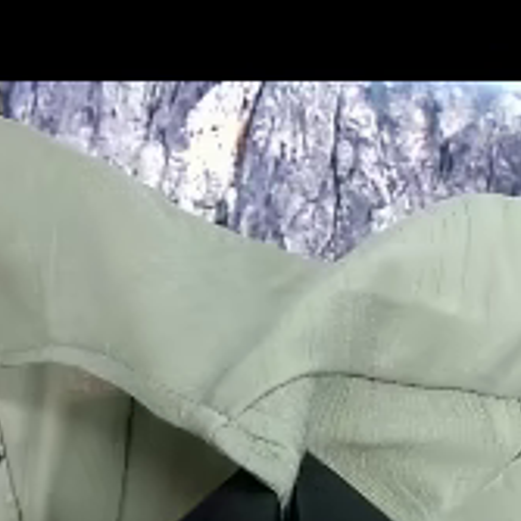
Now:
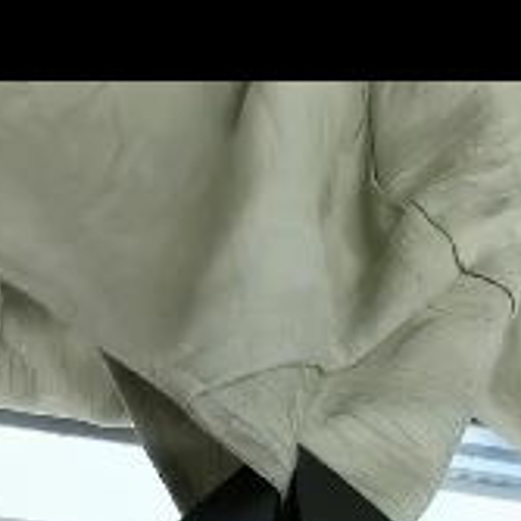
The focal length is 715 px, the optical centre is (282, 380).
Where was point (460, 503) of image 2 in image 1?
out of view
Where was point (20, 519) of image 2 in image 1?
out of view
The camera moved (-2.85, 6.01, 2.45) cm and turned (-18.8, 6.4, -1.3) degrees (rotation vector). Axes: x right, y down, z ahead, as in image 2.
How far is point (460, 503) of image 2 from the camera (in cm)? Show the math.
Same point in image 1: out of view, so can't triangulate
Depth ≈ 44.0 cm
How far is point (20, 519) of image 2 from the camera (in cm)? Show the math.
Same point in image 1: out of view, so can't triangulate
Depth ≈ 42.8 cm
